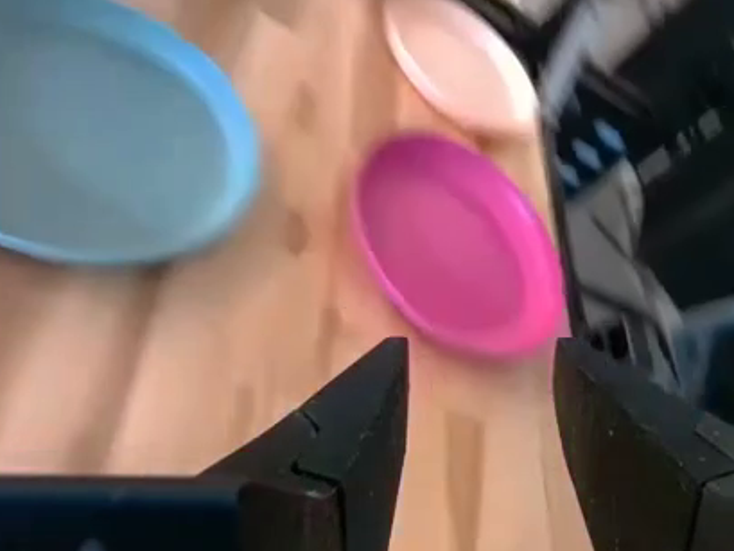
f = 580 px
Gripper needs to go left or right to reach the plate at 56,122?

Left

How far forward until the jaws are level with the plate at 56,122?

Roughly 221mm

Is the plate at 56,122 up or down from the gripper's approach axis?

Up

